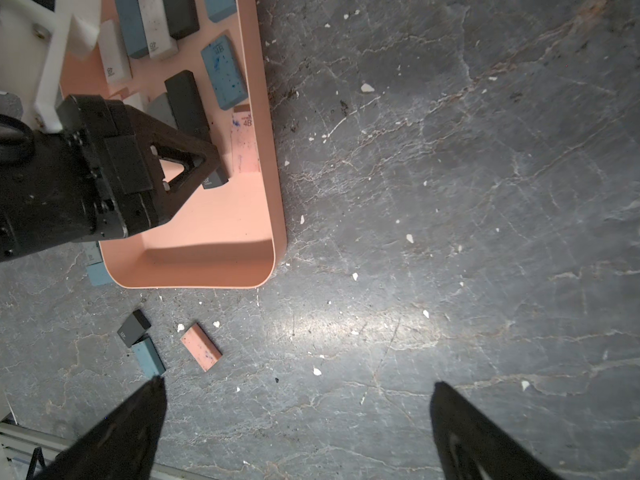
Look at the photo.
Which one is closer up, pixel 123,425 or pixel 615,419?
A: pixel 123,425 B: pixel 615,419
A

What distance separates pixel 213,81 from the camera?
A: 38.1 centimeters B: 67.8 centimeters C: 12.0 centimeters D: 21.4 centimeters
D

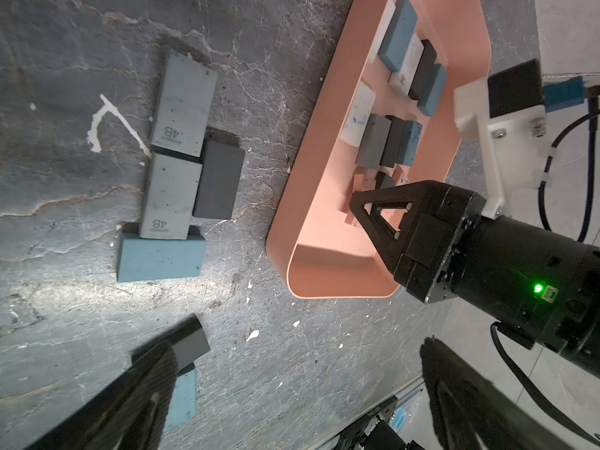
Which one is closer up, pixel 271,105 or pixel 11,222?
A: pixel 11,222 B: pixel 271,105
A

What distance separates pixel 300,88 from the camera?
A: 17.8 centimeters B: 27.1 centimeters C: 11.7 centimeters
A

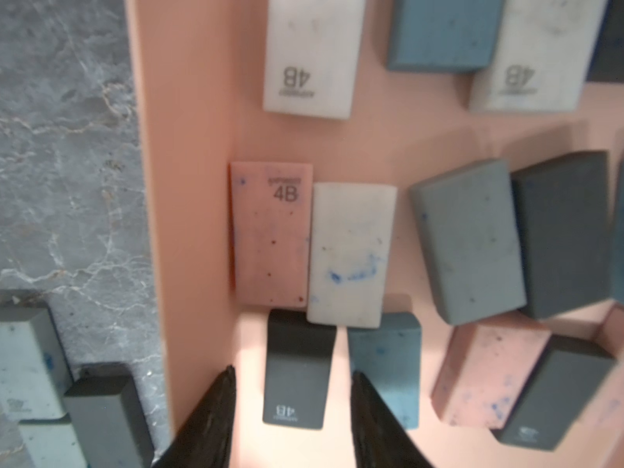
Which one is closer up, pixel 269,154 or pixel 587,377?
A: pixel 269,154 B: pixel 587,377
A

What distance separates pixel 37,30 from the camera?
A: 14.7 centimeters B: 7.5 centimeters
B

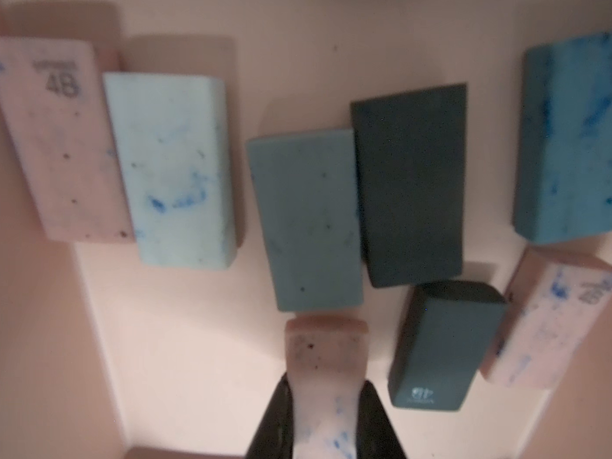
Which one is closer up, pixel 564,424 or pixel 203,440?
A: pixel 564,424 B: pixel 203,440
A

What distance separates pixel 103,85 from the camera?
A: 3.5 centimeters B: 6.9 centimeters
B

